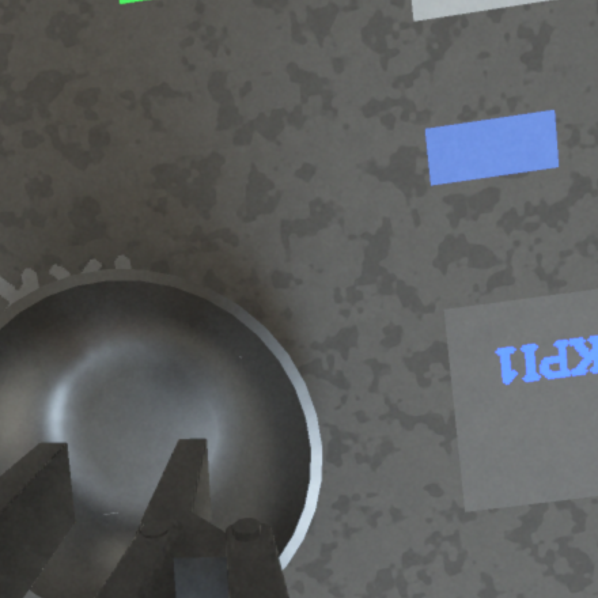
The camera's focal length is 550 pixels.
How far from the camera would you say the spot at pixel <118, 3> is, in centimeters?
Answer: about 16.0 cm
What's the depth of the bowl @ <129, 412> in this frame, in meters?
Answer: about 0.171 m
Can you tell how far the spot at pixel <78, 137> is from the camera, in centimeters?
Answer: about 16.4 cm
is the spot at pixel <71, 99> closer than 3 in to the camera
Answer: no
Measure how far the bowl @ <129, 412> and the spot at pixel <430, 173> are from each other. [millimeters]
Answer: about 118 mm
